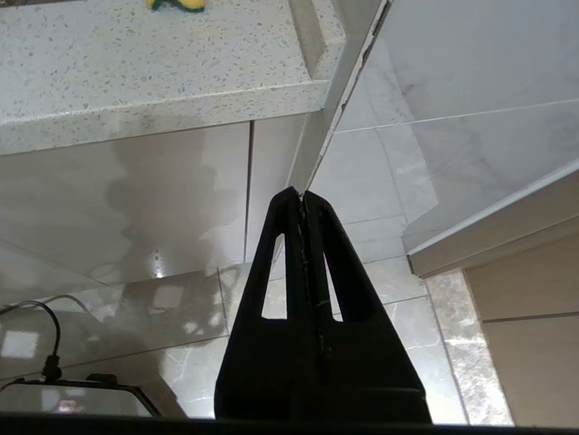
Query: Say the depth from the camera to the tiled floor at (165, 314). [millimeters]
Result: 999 millimeters
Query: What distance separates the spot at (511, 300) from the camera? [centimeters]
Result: 104.8 centimeters
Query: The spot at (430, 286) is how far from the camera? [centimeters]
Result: 116.2 centimeters
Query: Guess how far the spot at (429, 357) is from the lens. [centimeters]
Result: 111.7 centimeters
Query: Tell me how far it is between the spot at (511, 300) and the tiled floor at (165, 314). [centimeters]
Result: 90.6 centimeters
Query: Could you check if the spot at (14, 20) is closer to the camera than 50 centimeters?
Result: yep
